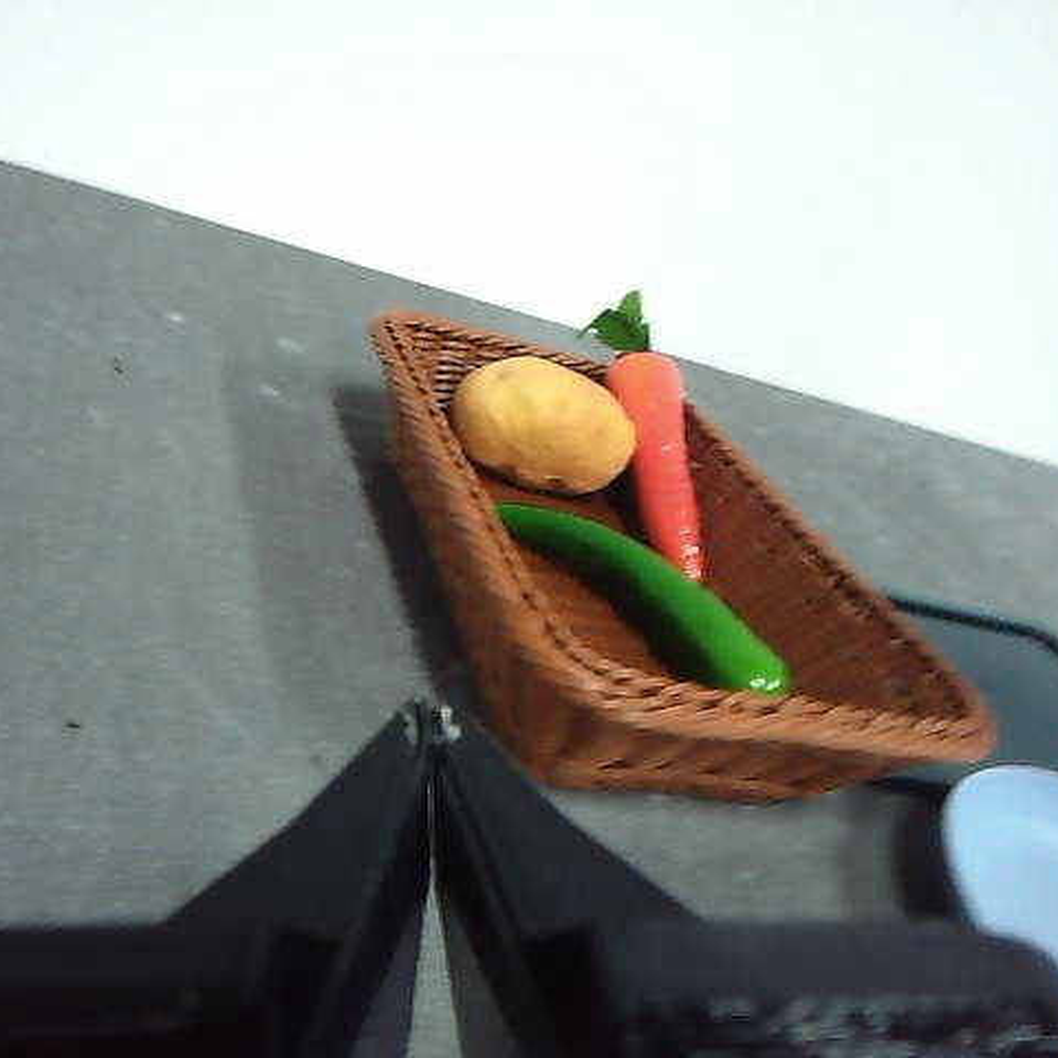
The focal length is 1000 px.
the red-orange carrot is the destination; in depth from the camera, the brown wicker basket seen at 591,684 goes farther
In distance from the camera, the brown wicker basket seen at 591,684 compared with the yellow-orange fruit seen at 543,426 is closer.
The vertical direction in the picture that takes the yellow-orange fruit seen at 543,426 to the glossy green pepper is down.
